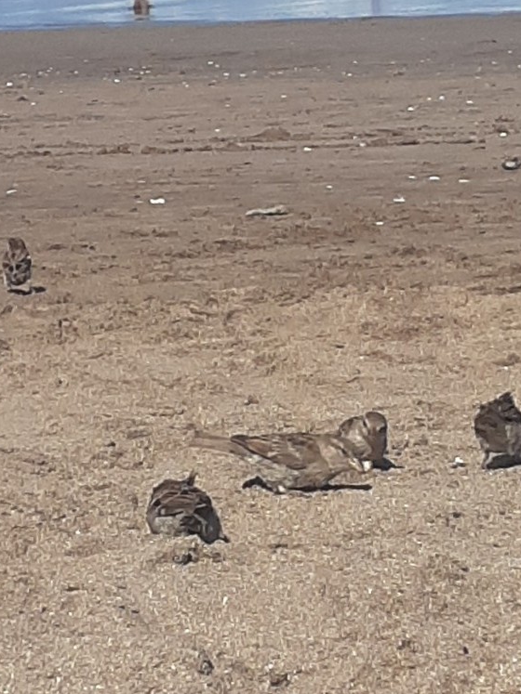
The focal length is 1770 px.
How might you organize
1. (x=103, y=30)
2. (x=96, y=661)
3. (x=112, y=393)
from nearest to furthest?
(x=96, y=661) < (x=112, y=393) < (x=103, y=30)

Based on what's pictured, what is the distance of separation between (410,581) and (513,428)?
0.82 metres

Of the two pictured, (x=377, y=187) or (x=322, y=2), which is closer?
(x=377, y=187)

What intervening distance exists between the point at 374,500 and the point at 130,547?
779 mm

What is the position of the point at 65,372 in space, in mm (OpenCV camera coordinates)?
(-748, 97, 6806)

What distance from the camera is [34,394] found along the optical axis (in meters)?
6.58

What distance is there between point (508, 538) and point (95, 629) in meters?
1.25

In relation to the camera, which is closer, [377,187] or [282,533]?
[282,533]

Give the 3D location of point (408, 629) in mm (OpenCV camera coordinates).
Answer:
(386, 736, 4589)

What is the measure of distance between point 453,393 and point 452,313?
905mm

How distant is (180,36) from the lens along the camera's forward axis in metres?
15.2

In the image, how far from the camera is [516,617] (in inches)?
182

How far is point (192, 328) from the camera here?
7217 mm

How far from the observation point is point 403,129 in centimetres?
1069

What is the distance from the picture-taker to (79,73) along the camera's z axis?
1339 cm

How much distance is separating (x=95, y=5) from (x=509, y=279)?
1142 cm

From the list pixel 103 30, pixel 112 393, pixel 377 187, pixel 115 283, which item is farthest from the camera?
pixel 103 30

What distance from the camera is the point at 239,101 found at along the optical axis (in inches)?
468

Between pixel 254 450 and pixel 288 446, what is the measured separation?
0.13 meters

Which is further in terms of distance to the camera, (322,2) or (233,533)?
(322,2)

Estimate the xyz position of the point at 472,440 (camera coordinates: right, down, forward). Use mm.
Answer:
(703, 312, 5850)

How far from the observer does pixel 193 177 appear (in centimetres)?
967

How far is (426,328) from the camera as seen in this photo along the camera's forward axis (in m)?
7.08
